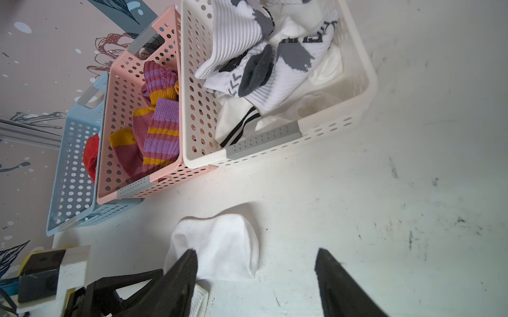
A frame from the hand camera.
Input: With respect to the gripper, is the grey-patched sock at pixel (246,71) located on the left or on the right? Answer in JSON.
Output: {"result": "left"}
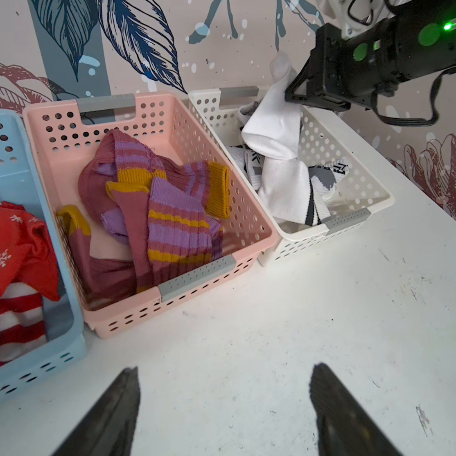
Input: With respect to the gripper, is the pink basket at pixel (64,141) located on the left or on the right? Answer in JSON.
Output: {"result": "left"}
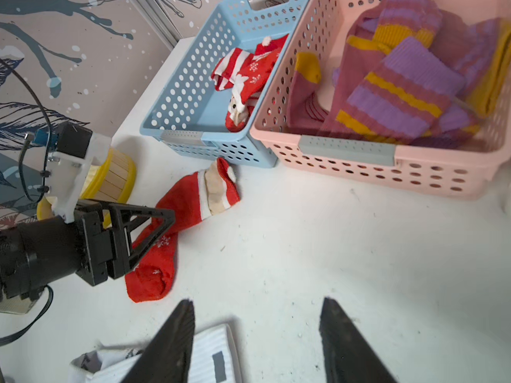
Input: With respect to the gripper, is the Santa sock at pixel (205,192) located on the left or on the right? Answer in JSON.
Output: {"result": "left"}
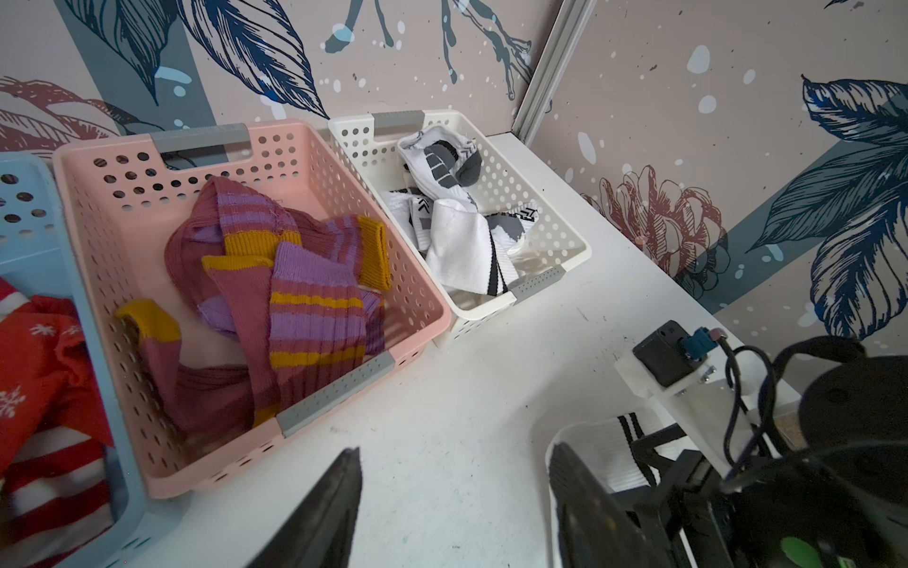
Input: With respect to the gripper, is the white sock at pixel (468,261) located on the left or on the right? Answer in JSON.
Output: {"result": "right"}
